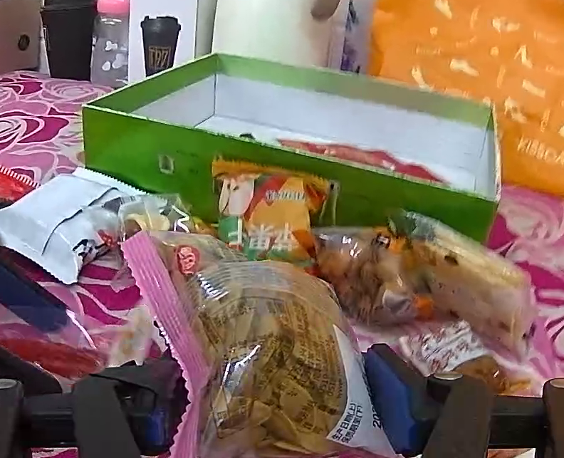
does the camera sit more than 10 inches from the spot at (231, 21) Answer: yes
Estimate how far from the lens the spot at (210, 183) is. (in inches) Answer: approximately 13.0 inches
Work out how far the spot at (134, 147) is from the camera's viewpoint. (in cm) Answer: approximately 34.0 centimetres
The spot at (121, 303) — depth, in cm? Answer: approximately 26.5 centimetres
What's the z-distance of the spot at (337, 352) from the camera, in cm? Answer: approximately 12.0 centimetres
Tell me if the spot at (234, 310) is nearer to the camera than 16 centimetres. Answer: yes
